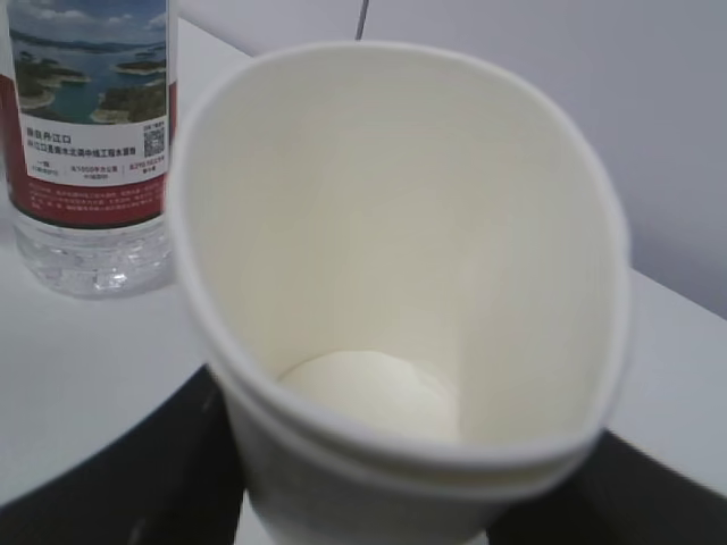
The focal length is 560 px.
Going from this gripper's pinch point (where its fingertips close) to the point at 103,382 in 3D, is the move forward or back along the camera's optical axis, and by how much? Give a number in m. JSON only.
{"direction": "forward", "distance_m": 0.081}

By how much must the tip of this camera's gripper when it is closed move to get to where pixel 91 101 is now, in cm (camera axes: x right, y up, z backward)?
(-9.3, 7.7, -7.2)

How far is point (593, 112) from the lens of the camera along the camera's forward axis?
0.388 m

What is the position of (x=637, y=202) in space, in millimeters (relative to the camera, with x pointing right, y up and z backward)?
(188, 34, -388)

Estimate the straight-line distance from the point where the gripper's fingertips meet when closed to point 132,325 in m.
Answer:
0.143

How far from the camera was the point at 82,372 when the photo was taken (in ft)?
0.669

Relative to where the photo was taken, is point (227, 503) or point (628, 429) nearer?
point (227, 503)

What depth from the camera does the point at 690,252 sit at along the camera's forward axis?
0.376m

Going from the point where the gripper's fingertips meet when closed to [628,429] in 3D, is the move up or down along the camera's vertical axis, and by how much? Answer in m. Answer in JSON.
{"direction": "down", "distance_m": 0.049}

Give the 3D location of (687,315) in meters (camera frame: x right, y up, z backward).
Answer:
(0.186, -0.037, -0.325)

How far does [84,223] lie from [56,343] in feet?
0.154

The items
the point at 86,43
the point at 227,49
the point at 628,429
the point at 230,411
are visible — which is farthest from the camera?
the point at 227,49

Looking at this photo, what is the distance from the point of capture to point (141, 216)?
0.754 ft

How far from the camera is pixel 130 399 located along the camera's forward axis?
19.8cm

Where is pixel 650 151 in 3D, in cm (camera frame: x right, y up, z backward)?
(18.9, 6.7, -37.4)

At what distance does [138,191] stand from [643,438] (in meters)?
0.228

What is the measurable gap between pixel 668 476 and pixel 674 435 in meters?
0.198

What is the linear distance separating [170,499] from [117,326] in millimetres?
175

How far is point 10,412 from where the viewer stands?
18.4cm

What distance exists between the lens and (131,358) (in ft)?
0.702

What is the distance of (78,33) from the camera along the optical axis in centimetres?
17.9

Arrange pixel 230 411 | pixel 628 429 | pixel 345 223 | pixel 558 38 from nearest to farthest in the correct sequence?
pixel 230 411 < pixel 345 223 < pixel 628 429 < pixel 558 38

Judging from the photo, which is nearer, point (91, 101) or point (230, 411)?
point (230, 411)

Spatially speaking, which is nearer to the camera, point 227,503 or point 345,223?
point 227,503

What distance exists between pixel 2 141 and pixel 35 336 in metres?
0.074

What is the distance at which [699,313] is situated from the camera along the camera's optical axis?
0.329m

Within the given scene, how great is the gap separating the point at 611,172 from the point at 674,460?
0.225m
